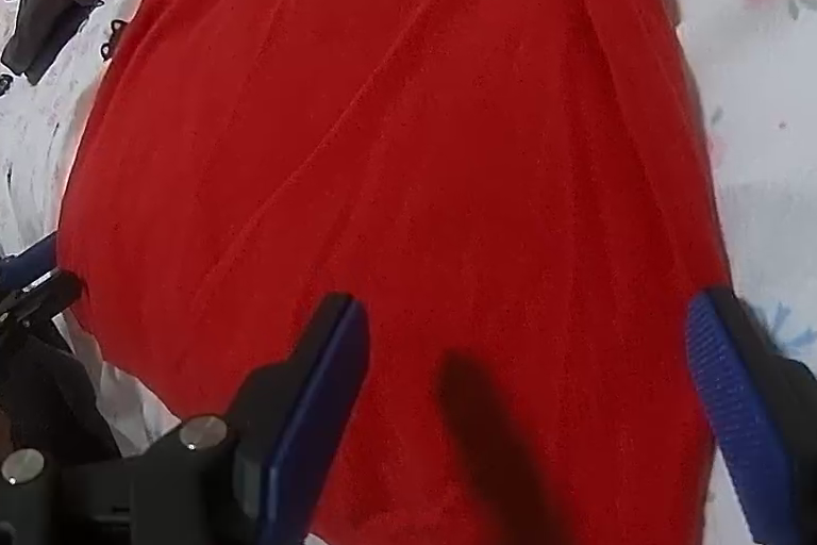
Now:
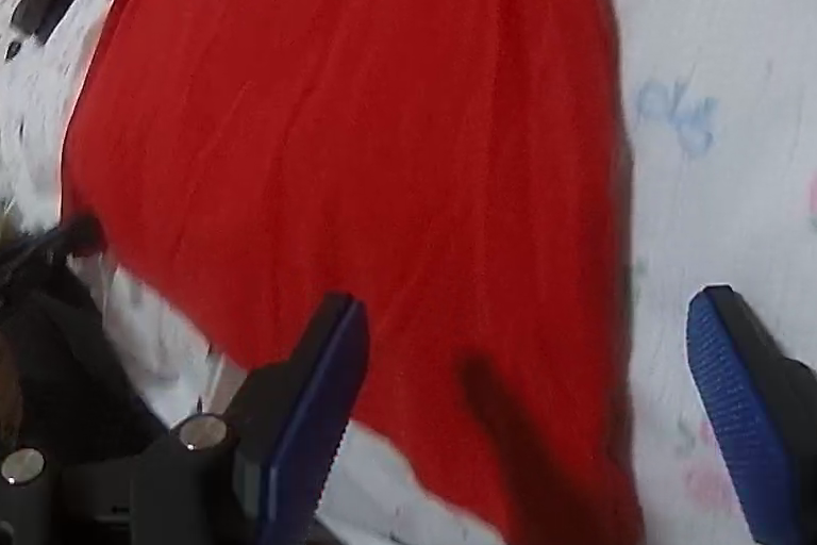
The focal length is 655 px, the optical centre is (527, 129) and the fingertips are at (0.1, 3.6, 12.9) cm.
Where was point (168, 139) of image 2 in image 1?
[173, 247]
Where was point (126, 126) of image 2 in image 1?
[125, 211]
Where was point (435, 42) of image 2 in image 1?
[493, 211]
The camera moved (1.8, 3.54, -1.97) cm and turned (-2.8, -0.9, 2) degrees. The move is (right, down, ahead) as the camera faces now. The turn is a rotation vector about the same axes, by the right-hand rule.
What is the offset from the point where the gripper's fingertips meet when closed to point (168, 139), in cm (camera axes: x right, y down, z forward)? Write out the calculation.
In image 1: (173, 247)
Lens distortion: too large to triangulate
Depth ≈ 24.1 cm
Right of the camera ≈ -14.8 cm
Down from the camera ≈ 0.4 cm
From the fingertips = (right, down, depth) - fingertips = (-14.8, 0.4, 24.1) - (0.1, 3.6, 12.9) = (-14.9, -3.2, 11.2) cm
Would the fingertips close on that exact spot? no
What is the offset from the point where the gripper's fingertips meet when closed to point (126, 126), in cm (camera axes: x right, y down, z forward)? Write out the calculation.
In image 1: (125, 211)
Lens distortion: too large to triangulate
Depth ≈ 27.1 cm
Right of the camera ≈ -19.3 cm
Down from the camera ≈ -0.2 cm
From the fingertips = (right, down, depth) - fingertips = (-19.3, -0.2, 27.1) - (0.1, 3.6, 12.9) = (-19.4, -3.8, 14.2) cm
Would the fingertips close on that exact spot? no
